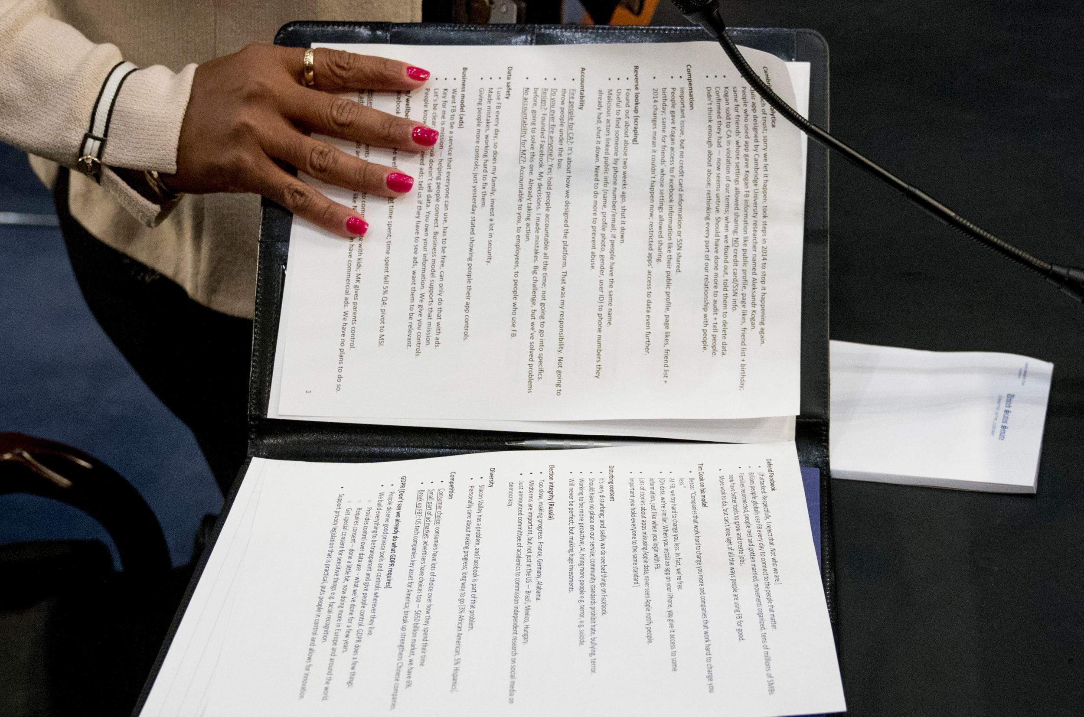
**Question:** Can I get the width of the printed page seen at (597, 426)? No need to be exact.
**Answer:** 9 inches.

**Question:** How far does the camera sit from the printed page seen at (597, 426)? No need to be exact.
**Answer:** 23 inches.

